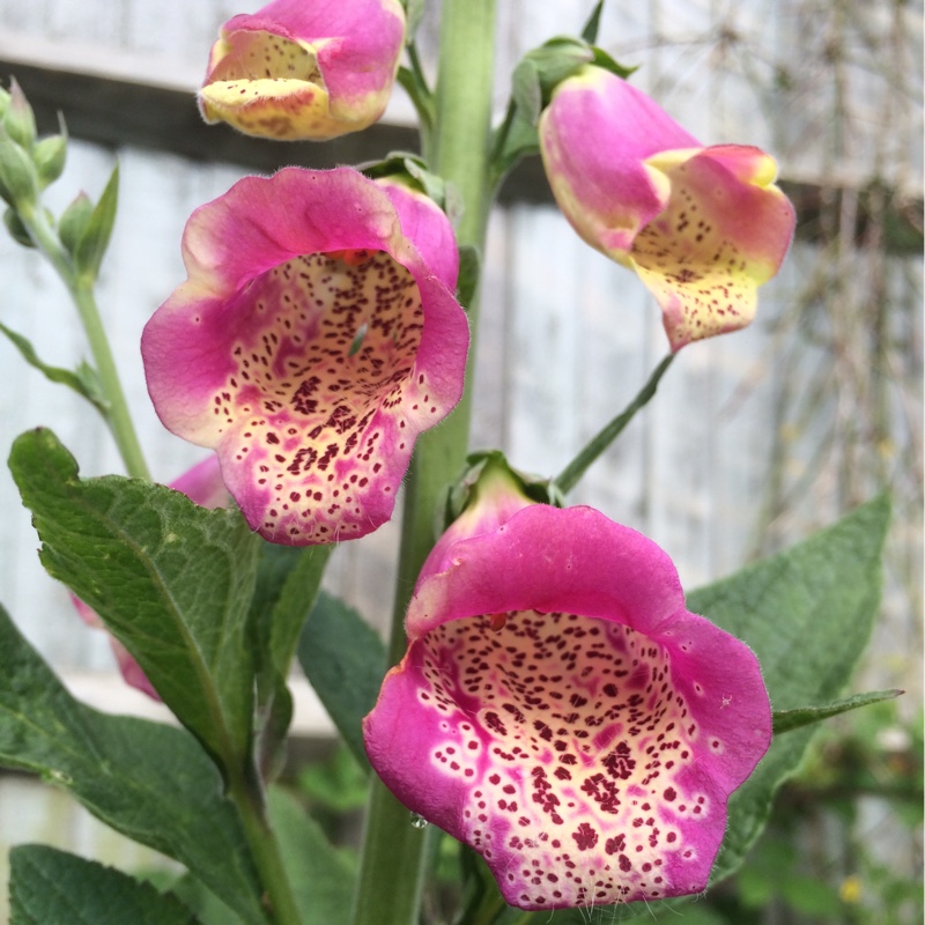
Is the width of the flower bell at x=568, y=707 above 0.02 m? Yes
From where this photo was taken, how far away is the green leaf at x=798, y=642 in meters? Just the number. 0.188
From this vantage point, how far off is the flower stalk at x=94, y=335 in meters? Just the number. 0.176
Which one is deeper in the image, the green flower bud at x=74, y=221 or the flower bell at x=568, y=707? green flower bud
